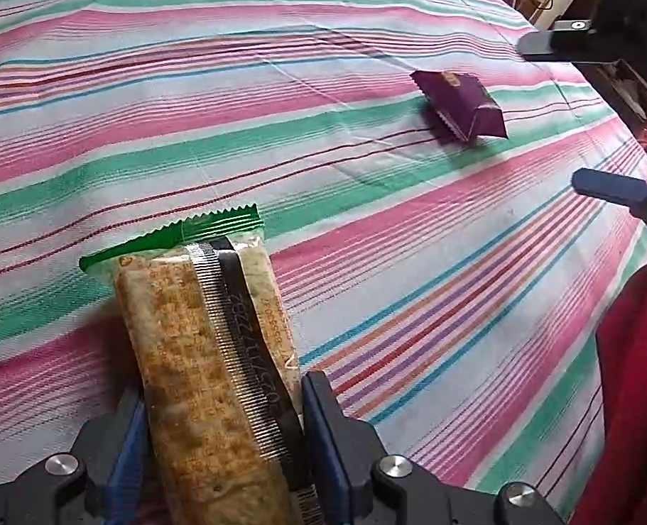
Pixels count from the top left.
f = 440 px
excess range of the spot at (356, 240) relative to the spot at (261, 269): 6.1 cm.
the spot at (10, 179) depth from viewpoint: 12.9 cm.
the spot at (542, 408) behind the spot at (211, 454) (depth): 8.3 cm.
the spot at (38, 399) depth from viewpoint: 9.9 cm.
